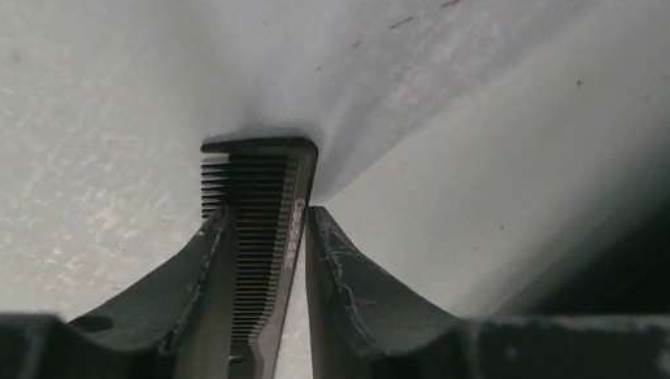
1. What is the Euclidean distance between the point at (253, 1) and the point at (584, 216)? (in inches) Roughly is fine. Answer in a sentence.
The vector from the point at (253, 1) to the point at (584, 216) has a length of 5 in.
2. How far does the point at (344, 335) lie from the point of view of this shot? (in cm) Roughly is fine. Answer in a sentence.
The z-distance from the camera to the point at (344, 335) is 8 cm.
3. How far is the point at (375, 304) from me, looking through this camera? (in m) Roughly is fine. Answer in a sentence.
The distance between the lens and the point at (375, 304) is 0.08 m.
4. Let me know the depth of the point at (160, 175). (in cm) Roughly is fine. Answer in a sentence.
The estimated depth of the point at (160, 175) from the camera is 14 cm.
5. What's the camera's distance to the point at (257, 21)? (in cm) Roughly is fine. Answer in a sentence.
From the viewpoint of this photo, the point at (257, 21) is 11 cm away.
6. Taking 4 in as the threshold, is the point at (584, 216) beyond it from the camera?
yes
